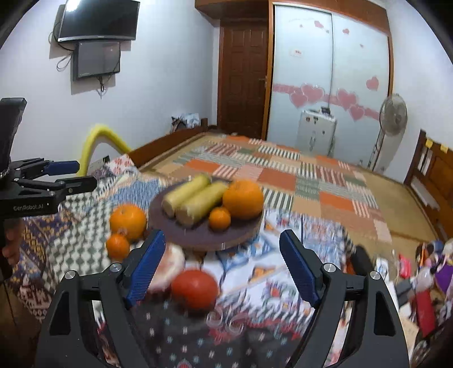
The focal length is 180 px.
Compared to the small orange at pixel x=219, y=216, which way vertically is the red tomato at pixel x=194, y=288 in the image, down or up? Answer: down
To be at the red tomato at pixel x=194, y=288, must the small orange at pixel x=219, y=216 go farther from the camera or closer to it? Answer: closer
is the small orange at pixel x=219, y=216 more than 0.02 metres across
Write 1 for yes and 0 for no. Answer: 1
